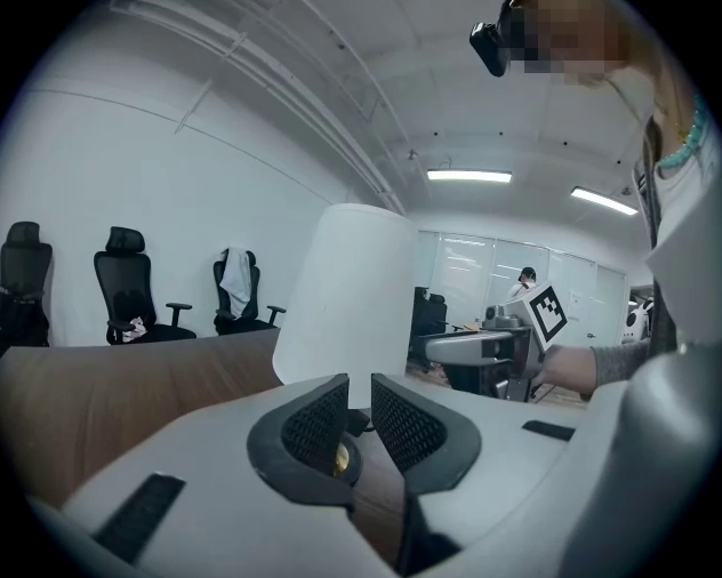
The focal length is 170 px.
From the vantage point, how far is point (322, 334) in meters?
0.133

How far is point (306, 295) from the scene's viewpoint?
0.471 ft

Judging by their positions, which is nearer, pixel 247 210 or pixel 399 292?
pixel 399 292

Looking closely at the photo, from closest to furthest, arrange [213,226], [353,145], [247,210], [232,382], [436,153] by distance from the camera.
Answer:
[232,382], [213,226], [247,210], [353,145], [436,153]

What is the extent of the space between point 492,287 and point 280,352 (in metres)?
3.532

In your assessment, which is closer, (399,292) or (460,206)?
(399,292)

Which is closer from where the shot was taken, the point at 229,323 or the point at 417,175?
the point at 229,323

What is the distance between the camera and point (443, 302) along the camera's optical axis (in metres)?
3.030

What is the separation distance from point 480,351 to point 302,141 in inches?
107.45

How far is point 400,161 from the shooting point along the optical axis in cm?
278.4

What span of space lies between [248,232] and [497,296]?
3839mm

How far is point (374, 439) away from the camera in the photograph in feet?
1.056

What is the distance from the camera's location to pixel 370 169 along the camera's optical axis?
7.233 feet

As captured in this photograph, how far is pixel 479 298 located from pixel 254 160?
3.856 meters

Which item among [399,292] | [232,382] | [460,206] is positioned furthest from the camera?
[460,206]

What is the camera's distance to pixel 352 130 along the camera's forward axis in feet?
6.957

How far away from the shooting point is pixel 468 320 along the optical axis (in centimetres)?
284.1

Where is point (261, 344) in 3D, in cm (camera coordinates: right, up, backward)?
(-38.7, -21.5, -60.0)

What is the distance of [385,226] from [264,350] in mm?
629

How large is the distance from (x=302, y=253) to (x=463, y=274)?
2.779 meters

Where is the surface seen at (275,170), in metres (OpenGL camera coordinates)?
(-0.968, 1.349, -1.632)

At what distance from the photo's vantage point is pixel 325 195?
2.325 m

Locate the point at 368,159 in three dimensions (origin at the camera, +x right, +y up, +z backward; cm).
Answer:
(10.0, 176.8, -203.4)
